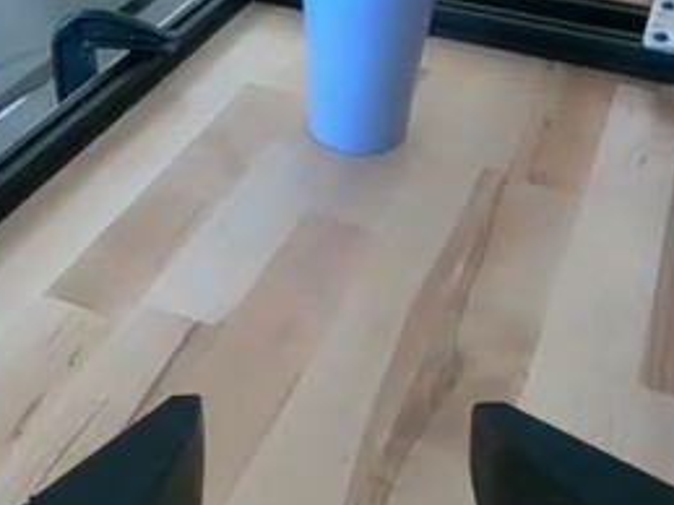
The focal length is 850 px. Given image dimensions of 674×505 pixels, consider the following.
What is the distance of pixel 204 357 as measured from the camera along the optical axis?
36.4cm

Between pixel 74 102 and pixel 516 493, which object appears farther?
pixel 74 102

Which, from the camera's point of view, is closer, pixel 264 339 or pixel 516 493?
pixel 516 493

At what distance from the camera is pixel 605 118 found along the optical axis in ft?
1.760

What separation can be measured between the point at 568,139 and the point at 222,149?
0.205 metres

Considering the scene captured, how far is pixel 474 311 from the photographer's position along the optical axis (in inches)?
15.66

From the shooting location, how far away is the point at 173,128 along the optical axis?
50.2 cm

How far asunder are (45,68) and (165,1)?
20.31 inches

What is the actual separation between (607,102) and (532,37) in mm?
76

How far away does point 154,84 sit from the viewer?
540 millimetres

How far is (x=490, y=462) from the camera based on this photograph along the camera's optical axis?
100 mm

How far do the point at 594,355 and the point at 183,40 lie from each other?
0.336 metres

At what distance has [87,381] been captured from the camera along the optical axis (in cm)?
34.9

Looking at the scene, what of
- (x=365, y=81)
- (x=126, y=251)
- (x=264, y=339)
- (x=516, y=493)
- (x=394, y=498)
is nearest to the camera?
(x=516, y=493)

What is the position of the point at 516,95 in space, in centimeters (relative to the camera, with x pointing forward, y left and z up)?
(55.4, -11.3, 10.0)

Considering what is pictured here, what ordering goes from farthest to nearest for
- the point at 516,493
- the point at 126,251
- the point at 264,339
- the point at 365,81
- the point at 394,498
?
the point at 365,81 > the point at 126,251 > the point at 264,339 > the point at 394,498 > the point at 516,493

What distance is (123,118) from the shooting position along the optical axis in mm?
509

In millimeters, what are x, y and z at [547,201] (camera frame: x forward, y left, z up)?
(467, -112, 27)

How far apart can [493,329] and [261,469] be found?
5.11 inches

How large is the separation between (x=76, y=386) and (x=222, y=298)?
0.268 feet

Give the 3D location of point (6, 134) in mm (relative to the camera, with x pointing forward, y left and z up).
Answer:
(2005, 808, 290)

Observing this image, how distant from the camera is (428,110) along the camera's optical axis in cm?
53.5

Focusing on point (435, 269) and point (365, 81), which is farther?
point (365, 81)
